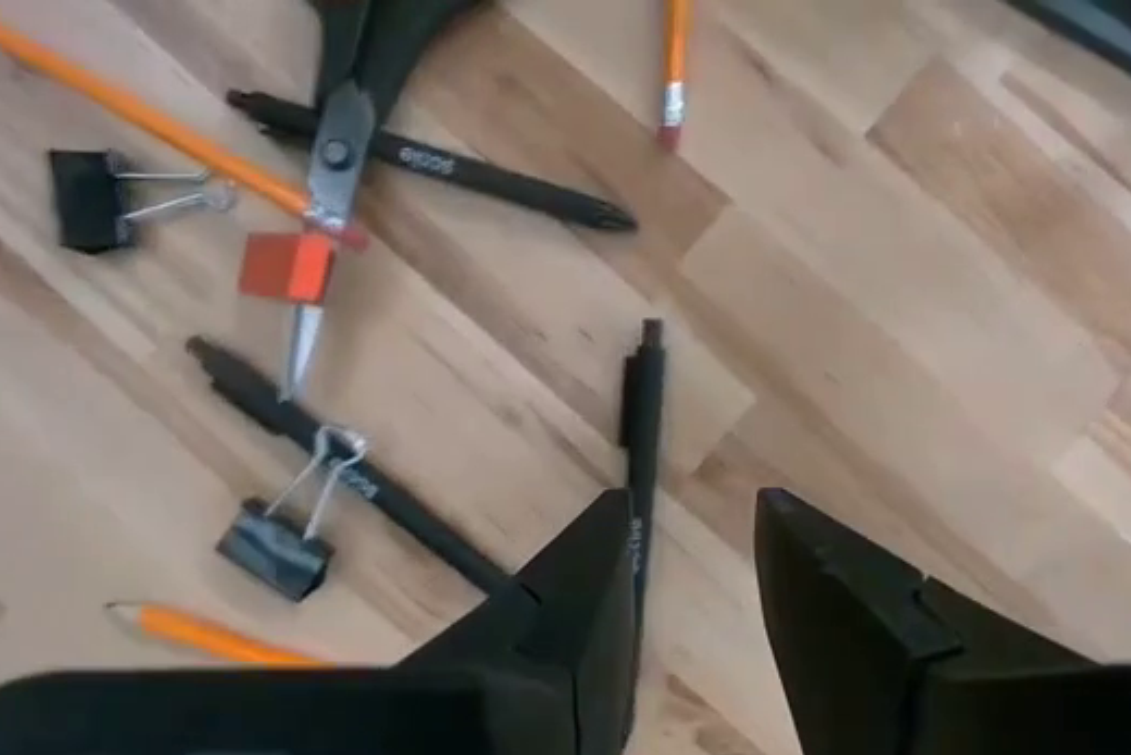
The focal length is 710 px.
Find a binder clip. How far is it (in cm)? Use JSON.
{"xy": [279, 551], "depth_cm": 22.5}
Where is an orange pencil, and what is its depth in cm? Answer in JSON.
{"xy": [162, 621], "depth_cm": 23.3}
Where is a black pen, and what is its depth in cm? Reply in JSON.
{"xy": [288, 120], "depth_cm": 23.1}
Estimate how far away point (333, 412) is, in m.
0.236
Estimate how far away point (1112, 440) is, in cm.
22.9
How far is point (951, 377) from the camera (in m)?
0.230
